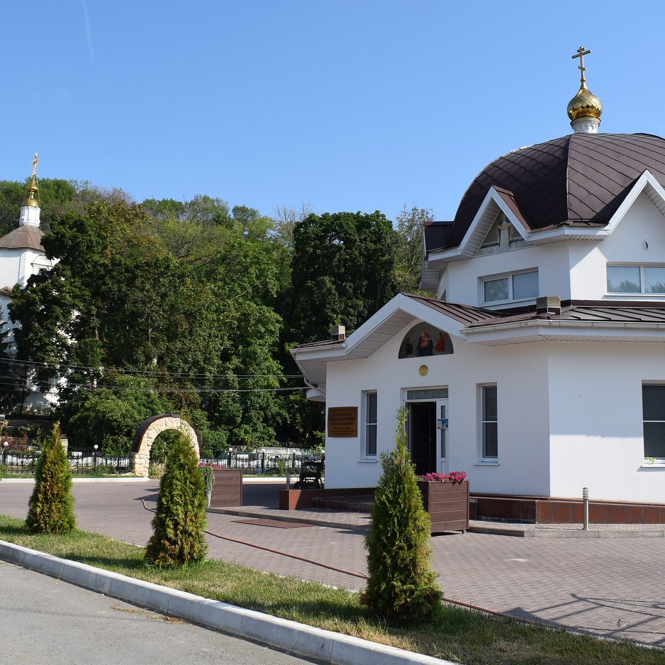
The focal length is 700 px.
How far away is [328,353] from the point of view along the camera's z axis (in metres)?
18.1

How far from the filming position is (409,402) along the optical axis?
17.1 meters

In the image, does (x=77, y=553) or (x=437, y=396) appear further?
(x=437, y=396)

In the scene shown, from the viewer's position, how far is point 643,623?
6430mm

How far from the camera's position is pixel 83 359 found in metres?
40.7

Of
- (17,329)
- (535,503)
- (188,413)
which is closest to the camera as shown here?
(535,503)

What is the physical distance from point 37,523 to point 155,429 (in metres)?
22.0

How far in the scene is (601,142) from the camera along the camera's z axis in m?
19.2

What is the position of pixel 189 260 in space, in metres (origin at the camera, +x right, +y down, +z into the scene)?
(-10.62, -5.38, 52.34)

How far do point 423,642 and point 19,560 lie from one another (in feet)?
21.8

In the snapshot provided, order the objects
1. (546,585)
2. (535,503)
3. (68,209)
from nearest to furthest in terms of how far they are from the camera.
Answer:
(546,585) → (535,503) → (68,209)

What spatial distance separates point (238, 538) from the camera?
1223 centimetres

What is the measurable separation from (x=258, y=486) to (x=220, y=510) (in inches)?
421

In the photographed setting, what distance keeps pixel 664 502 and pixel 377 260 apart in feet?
115

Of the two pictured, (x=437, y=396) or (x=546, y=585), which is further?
(x=437, y=396)

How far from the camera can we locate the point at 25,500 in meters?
19.0

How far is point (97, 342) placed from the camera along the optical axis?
40875mm

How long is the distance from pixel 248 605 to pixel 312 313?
40577 mm

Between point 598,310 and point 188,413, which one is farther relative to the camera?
point 188,413

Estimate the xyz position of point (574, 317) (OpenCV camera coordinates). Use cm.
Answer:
(481, -29, 1395)

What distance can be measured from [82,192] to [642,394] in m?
68.8

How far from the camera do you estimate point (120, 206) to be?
49406 millimetres

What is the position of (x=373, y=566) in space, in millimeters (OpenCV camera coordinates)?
(372, 2111, 6340)
